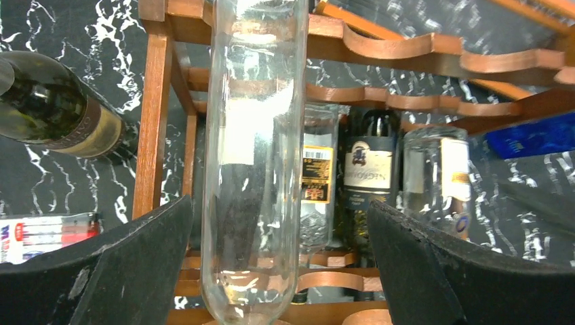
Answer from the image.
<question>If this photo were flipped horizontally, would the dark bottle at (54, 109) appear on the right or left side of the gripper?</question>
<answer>right</answer>
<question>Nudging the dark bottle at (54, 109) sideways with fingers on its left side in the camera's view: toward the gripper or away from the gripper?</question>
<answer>toward the gripper</answer>
